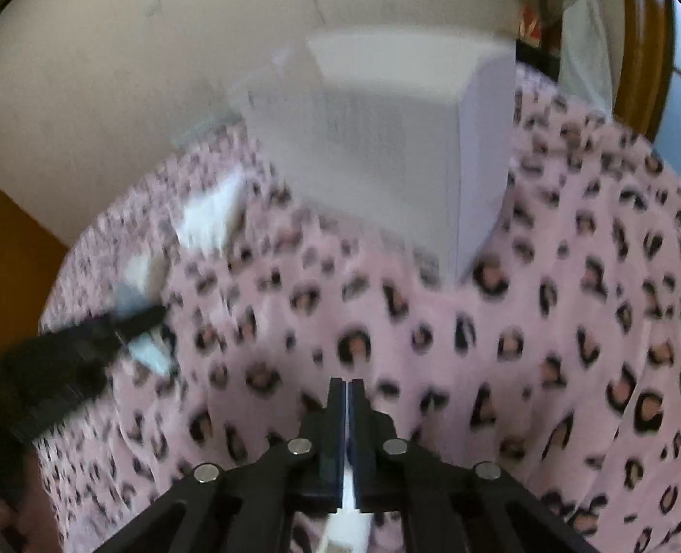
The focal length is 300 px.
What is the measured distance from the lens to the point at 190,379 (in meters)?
0.275

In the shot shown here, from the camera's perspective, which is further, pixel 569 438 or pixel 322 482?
pixel 569 438

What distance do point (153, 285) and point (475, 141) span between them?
0.392 metres

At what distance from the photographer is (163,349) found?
1.021ft

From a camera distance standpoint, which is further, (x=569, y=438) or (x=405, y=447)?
(x=569, y=438)

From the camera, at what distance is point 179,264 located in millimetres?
369

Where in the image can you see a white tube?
(342, 544)

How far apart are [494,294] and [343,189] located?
0.153 meters

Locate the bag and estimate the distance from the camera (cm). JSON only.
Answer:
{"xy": [388, 164], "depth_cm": 16.8}

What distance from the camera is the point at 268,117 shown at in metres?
0.207

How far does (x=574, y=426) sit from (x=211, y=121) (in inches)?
58.06

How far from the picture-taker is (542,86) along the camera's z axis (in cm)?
37.0

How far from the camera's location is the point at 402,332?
238 millimetres

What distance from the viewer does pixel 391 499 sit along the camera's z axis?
0.196 ft

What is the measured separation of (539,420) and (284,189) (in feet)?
1.236

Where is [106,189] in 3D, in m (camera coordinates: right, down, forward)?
(-1.266, -0.516, 1.223)

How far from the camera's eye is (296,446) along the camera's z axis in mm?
76

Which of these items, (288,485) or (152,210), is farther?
(152,210)

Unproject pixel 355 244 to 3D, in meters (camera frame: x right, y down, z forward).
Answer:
(0.015, -0.031, 0.295)
